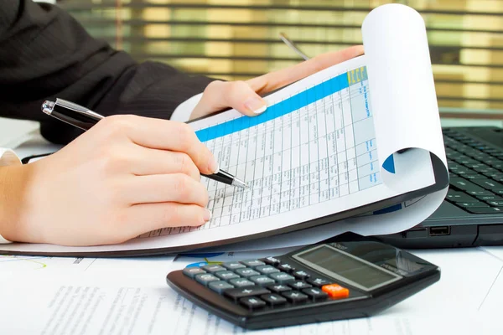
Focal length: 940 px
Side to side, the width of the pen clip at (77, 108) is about 0.4 centimeters.
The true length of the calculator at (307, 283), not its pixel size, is 13.2 centimeters.
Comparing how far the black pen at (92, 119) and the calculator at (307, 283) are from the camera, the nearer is the calculator.
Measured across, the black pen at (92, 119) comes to 1.3 centimeters.
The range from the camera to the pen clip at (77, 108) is 59.8 centimeters.
